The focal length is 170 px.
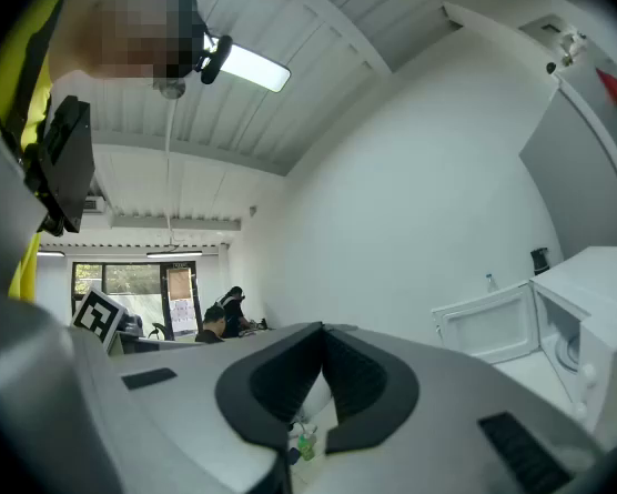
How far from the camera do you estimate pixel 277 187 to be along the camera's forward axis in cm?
232.4

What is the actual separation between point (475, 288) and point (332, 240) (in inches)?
45.80

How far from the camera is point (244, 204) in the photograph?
119.43 inches

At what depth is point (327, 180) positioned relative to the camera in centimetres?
157.5

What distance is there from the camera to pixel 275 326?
238.3cm

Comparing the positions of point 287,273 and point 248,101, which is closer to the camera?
point 248,101

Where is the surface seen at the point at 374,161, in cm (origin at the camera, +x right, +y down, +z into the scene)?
(52.4, -68.8, 119.0)

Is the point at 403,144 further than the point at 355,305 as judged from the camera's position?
No

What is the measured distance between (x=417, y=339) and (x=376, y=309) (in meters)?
0.375

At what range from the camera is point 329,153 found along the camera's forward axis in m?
1.561

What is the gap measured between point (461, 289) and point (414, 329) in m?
0.420

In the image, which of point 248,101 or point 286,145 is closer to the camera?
point 248,101

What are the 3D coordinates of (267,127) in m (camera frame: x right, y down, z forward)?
(-0.470, -1.323, 1.602)

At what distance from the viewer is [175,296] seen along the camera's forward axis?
338.1cm

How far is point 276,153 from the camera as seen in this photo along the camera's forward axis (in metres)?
2.017

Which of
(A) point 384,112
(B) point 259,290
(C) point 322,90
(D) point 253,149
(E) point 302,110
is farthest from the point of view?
(B) point 259,290

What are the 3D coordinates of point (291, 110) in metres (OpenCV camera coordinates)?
(-0.202, -1.414, 1.446)

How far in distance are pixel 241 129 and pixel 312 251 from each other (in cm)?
155.8

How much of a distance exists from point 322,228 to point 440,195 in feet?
3.472

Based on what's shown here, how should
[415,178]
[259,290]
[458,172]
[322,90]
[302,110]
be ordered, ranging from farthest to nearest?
1. [259,290]
2. [302,110]
3. [322,90]
4. [415,178]
5. [458,172]

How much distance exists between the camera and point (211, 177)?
213.1cm

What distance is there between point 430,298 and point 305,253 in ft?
4.129

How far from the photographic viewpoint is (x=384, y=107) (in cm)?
107.3
